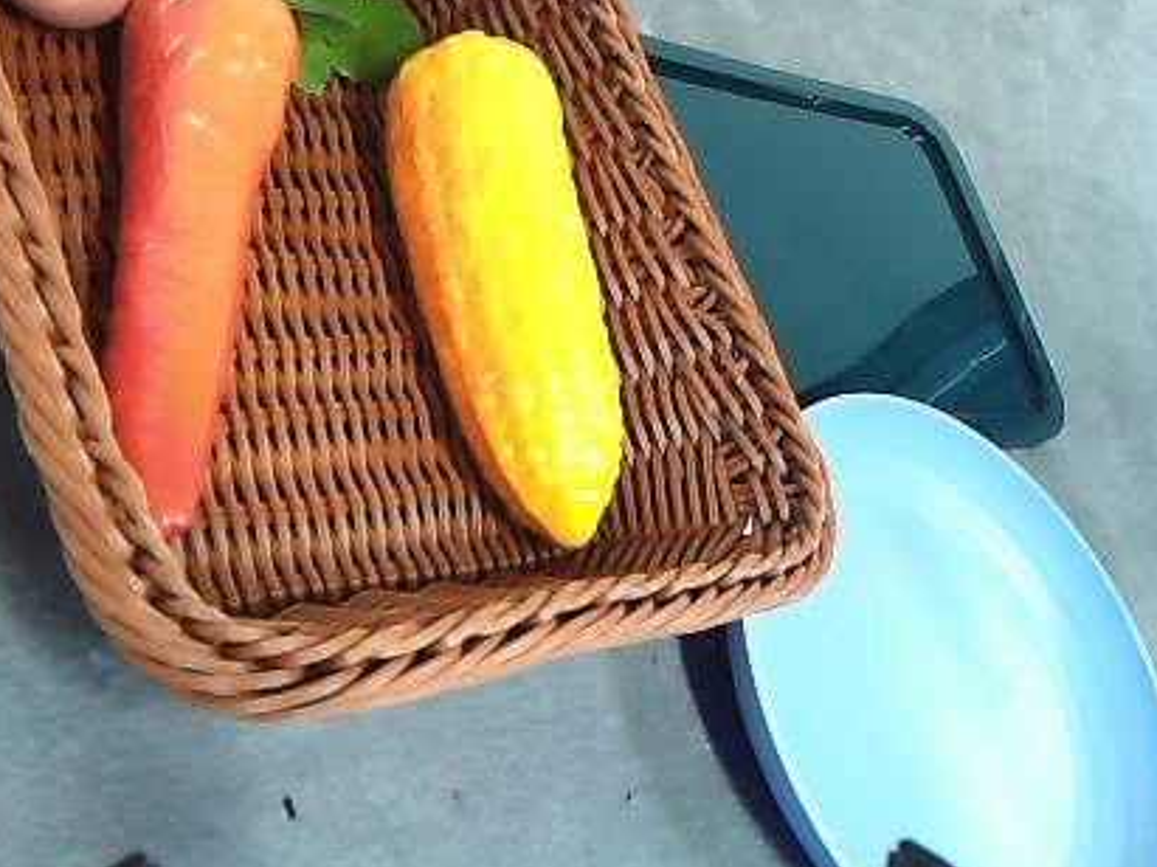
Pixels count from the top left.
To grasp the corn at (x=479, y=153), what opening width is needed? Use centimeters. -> roughly 4.5 cm
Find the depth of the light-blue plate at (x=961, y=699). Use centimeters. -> roughly 43.3 cm
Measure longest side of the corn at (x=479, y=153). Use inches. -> roughly 5.2 in
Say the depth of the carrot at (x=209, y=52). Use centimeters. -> roughly 29.0 cm
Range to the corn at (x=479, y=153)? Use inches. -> roughly 12.6 in
